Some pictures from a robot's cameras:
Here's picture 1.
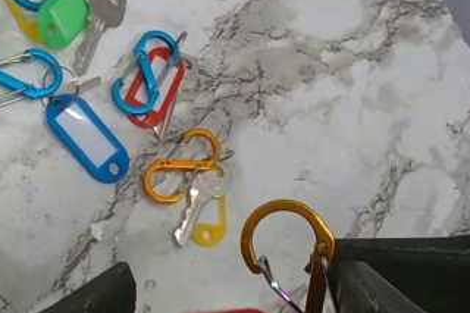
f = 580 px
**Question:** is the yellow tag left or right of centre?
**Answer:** Left

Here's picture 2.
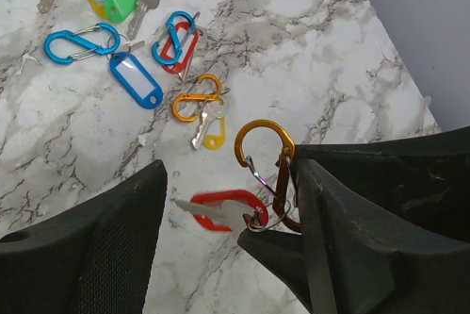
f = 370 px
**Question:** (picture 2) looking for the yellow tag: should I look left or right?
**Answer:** Left

